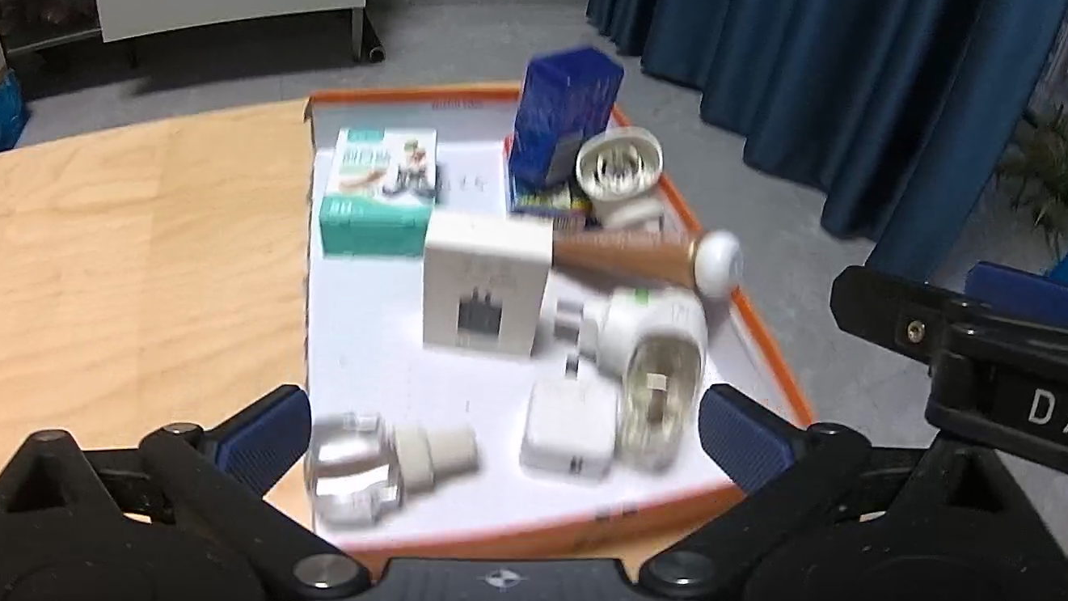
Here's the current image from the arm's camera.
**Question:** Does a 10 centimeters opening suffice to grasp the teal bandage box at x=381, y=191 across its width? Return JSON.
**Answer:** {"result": true}

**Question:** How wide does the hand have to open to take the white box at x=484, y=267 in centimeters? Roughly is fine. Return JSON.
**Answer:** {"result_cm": 6}

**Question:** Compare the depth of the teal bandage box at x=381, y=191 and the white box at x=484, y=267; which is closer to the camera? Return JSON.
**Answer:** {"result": "white box"}

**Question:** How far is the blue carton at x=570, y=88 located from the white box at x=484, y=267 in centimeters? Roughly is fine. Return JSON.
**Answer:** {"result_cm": 14}

